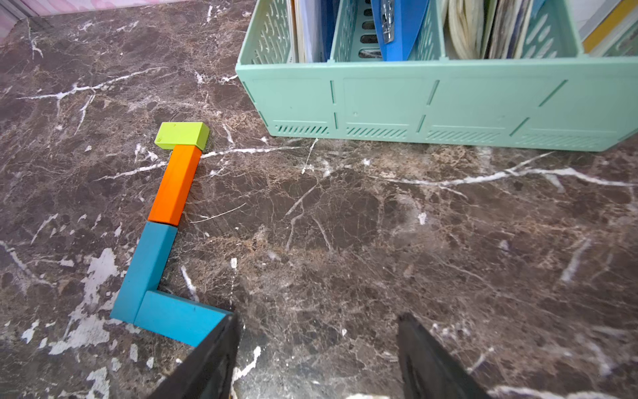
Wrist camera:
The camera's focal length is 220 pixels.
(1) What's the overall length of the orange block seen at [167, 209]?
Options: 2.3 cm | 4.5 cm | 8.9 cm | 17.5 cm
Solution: 8.9 cm
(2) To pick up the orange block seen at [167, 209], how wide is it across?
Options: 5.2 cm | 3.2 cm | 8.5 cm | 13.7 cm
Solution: 3.2 cm
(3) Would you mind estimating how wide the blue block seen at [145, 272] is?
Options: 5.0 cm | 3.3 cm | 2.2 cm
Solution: 3.3 cm
